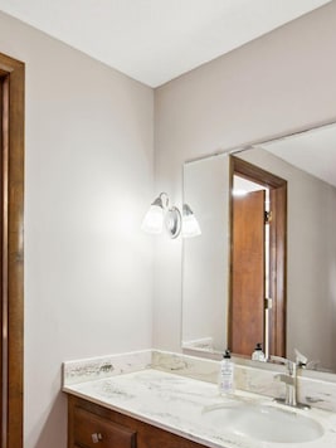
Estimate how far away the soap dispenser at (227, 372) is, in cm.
160.9
